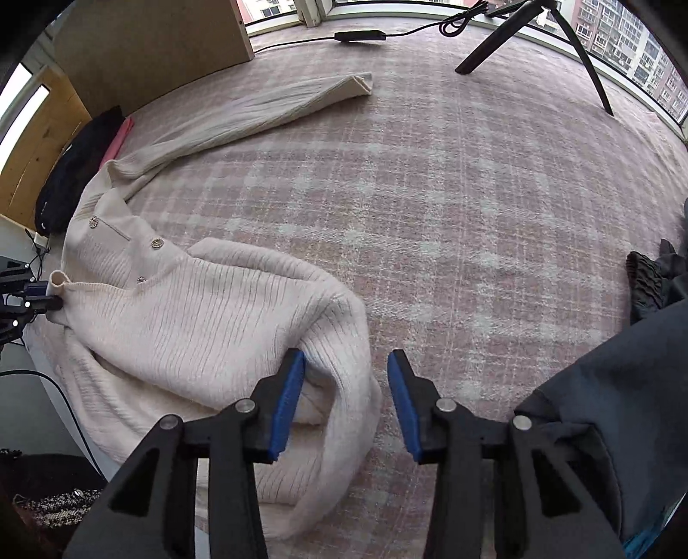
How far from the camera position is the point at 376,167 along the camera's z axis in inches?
6.23

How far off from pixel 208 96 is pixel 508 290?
1.279 feet

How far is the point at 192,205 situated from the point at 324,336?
0.160 metres

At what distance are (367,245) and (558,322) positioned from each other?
122 mm

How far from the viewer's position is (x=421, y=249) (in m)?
0.139

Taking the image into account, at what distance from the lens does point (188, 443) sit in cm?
6.1

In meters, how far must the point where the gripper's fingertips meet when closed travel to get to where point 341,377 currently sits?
0.021

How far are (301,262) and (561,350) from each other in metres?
0.159

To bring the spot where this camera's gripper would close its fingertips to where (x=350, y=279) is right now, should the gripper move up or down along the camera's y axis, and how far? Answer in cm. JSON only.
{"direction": "up", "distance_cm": 4.0}

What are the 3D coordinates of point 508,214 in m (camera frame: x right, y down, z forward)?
(0.099, -0.043, 0.133)

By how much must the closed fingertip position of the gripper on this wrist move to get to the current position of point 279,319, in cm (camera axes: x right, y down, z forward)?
(-3.5, -1.9, 0.2)

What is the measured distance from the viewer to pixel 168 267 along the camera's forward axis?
162 millimetres

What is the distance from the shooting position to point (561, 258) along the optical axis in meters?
0.120

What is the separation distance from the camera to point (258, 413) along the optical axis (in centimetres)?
7.4

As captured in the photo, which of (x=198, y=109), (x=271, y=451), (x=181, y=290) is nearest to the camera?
(x=271, y=451)

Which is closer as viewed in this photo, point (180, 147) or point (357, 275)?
point (357, 275)

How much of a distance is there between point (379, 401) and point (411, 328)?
4.0cm

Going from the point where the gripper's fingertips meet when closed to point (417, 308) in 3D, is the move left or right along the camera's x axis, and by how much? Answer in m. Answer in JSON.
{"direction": "right", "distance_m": 0.036}

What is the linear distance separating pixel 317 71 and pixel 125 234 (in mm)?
256

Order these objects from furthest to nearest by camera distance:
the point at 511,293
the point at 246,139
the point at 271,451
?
the point at 246,139 > the point at 511,293 > the point at 271,451

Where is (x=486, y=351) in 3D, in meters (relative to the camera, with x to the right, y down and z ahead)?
(0.072, 0.034, 0.118)

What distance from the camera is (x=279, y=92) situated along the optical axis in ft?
0.670

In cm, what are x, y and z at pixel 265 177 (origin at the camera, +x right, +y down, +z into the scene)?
(-5.9, -7.9, 17.5)

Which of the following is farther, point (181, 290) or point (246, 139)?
point (246, 139)

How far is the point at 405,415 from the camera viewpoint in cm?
8.2

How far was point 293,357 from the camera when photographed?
11.0cm

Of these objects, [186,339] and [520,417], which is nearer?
[520,417]
